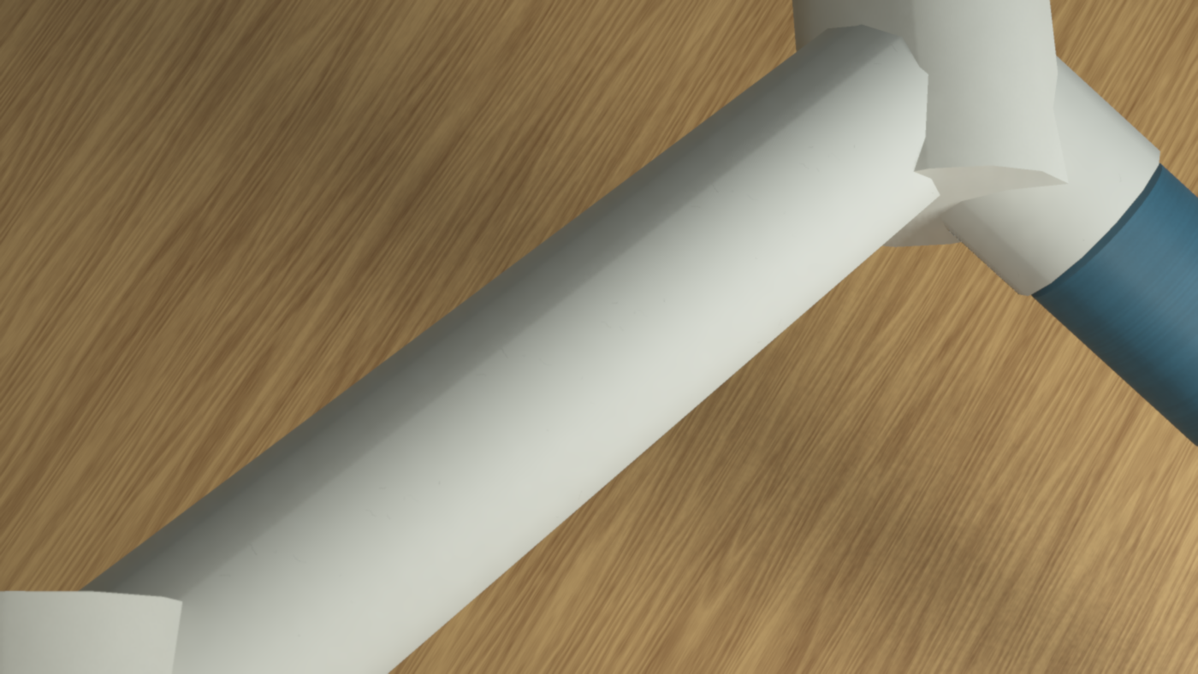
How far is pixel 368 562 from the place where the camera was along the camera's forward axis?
0.477 meters

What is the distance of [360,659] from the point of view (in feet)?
1.566

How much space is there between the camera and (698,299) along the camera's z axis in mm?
541

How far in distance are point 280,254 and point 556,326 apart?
427mm

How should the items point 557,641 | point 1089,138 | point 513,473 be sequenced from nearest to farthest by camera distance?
point 513,473, point 1089,138, point 557,641

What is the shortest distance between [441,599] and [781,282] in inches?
5.42

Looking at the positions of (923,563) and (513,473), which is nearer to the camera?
(513,473)

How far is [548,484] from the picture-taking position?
511 millimetres

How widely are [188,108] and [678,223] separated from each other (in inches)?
17.89

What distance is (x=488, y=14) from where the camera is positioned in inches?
37.51

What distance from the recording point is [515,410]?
50.5cm

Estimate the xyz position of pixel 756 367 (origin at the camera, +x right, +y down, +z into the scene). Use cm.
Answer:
(7.1, 1.4, 91.0)

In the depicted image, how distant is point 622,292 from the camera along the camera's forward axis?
53.2 cm

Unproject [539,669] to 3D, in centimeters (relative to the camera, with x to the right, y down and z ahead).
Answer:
(-2.6, 14.4, 87.8)

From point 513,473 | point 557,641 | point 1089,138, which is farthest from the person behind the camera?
point 557,641

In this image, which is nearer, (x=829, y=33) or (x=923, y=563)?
(x=829, y=33)

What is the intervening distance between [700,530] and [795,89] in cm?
34.1

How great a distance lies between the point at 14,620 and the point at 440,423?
0.384 feet

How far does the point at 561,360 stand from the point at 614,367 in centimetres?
1.6

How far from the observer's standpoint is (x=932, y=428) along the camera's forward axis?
2.960 feet

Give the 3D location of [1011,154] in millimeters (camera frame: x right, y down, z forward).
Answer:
(122, -54, 597)

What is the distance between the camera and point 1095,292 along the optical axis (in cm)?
62.5
